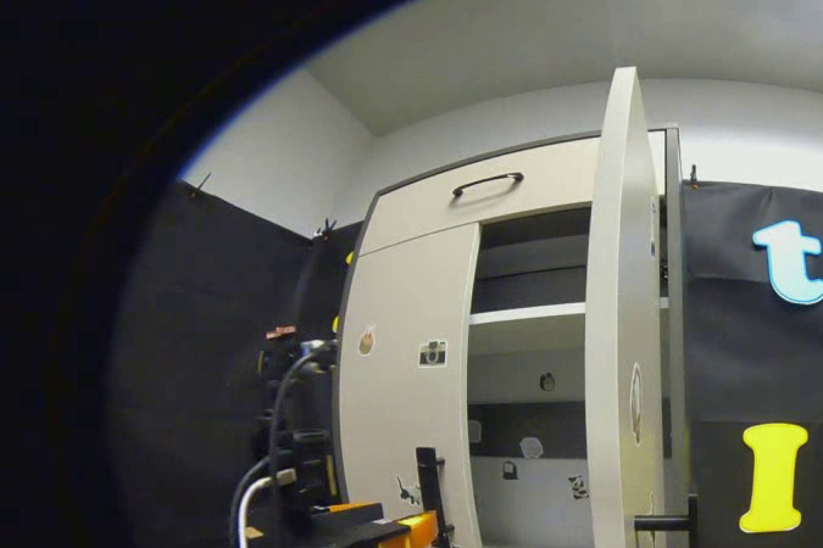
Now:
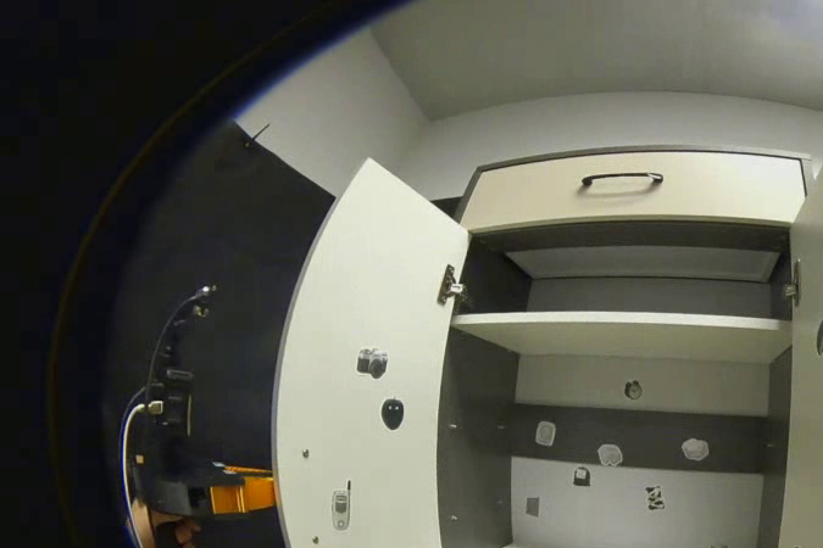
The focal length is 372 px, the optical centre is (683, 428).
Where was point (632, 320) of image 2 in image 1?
[502, 322]
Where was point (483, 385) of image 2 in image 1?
hidden
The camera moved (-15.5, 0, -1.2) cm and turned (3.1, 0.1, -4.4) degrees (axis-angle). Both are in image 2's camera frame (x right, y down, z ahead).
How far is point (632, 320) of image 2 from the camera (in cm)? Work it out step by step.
Same point in image 1: (502, 322)
Lens distortion: too large to triangulate
Depth by eye ≈ 42.4 cm
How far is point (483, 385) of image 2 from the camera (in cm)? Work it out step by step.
Same point in image 1: hidden, so can't triangulate
Depth by eye ≈ 54.1 cm
